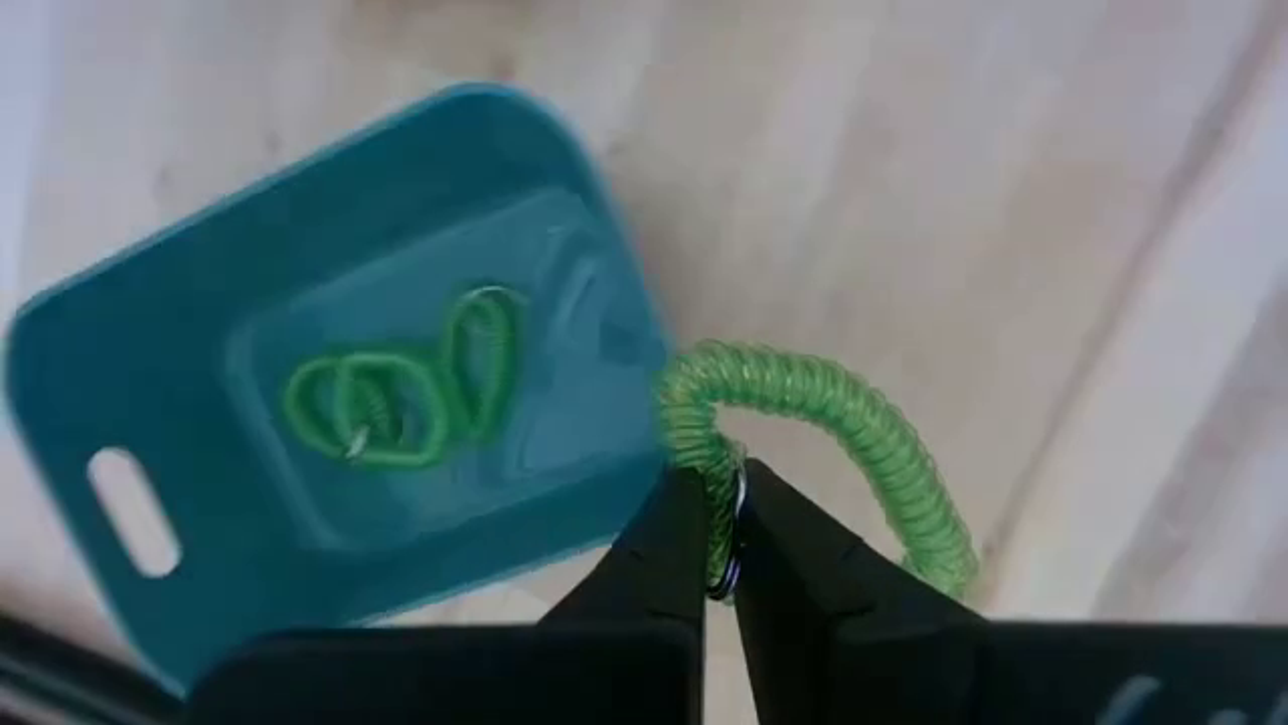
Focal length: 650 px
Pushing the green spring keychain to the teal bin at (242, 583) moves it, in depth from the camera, farther
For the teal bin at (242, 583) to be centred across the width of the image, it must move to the right.
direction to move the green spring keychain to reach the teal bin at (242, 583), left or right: left
